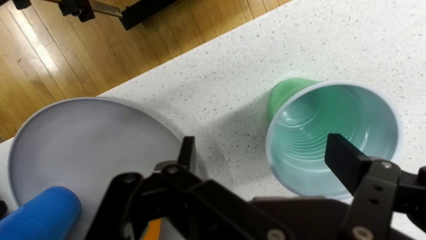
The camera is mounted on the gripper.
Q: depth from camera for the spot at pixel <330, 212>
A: 9.0 cm.
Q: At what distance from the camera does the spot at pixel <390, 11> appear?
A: 25.0 cm.
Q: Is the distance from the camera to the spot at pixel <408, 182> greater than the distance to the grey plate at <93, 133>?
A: No.
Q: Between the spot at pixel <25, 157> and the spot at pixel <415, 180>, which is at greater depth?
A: The spot at pixel <25, 157>.
